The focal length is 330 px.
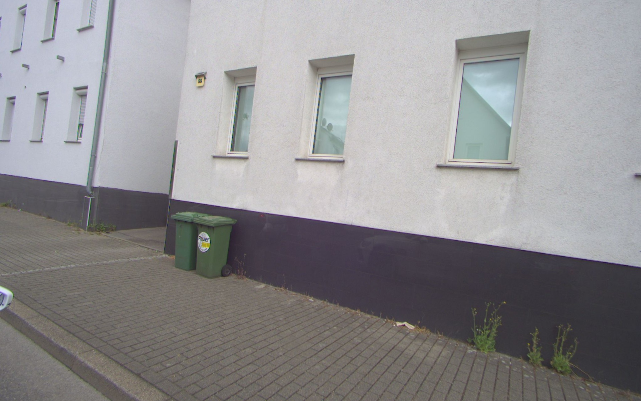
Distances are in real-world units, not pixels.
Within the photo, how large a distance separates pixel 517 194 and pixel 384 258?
167cm

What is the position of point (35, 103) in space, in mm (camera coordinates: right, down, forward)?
(-8723, -3098, 10017)

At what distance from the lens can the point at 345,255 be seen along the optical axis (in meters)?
4.57

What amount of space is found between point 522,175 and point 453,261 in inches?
46.0

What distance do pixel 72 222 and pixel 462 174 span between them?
9.38 metres

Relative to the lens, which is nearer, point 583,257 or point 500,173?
point 583,257

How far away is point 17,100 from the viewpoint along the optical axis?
34.9 ft

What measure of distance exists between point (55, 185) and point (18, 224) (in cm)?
149

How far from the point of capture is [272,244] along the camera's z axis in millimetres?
5190

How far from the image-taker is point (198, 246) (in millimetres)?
5251

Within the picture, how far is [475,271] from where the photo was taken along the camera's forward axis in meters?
3.76

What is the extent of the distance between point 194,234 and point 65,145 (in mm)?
6311

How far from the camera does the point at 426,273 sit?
3992 mm

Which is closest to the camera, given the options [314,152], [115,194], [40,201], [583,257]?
[583,257]

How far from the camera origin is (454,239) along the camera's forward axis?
12.8 feet

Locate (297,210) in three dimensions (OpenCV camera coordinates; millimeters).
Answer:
(-366, 18, 5011)

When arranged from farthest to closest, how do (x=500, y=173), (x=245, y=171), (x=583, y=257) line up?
(x=245, y=171) > (x=500, y=173) > (x=583, y=257)

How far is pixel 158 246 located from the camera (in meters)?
7.26

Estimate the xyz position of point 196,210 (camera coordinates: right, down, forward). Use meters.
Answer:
(-2.31, 0.01, 6.09)

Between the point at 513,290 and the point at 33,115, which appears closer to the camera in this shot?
the point at 513,290

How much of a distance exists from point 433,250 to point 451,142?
4.49ft

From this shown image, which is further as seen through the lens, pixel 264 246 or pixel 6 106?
pixel 6 106

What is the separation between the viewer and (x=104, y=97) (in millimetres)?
8088
